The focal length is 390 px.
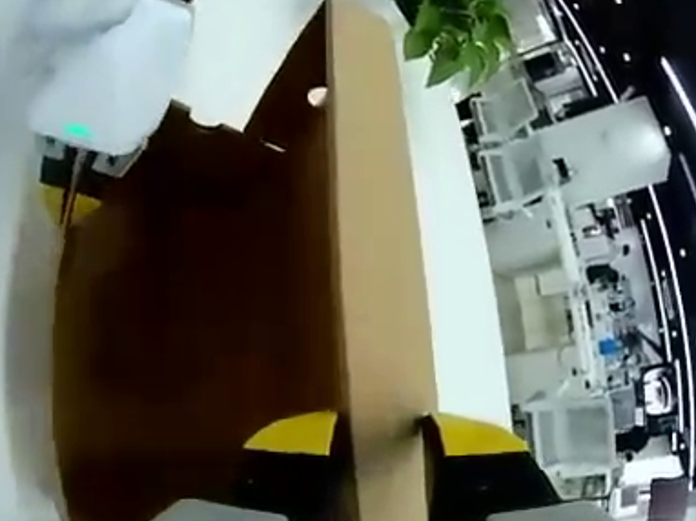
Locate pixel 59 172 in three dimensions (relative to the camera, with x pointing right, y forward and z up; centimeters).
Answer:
(-19.8, 20.2, 5.6)

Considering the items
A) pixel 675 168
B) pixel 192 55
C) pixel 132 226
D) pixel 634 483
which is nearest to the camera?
pixel 132 226

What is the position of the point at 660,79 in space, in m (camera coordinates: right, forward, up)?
(3.994, 3.285, 2.297)

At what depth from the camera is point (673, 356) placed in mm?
3928

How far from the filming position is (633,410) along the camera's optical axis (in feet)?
7.62

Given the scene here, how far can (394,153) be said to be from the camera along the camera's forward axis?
0.15 m

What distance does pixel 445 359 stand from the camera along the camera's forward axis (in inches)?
25.66

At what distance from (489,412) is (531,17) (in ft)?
21.54

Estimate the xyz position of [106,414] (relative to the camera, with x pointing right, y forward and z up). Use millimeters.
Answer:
(-178, 225, -114)

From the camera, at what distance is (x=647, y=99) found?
12.679 feet

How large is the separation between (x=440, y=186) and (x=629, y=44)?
5.35 meters

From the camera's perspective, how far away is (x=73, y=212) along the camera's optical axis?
0.24 meters

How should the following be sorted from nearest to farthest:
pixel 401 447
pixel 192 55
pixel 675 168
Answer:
pixel 401 447 → pixel 192 55 → pixel 675 168

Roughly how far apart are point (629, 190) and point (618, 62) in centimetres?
194.7

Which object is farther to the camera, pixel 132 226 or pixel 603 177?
pixel 603 177

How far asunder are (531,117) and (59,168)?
3.21 m

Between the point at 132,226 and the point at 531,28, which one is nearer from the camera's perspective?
the point at 132,226

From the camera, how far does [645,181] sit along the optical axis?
13.498 feet

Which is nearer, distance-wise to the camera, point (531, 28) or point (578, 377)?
point (578, 377)

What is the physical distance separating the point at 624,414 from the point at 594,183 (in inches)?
134.75

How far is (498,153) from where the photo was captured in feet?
9.11

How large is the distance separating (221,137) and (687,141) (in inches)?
216.95

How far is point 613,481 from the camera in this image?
7.385ft
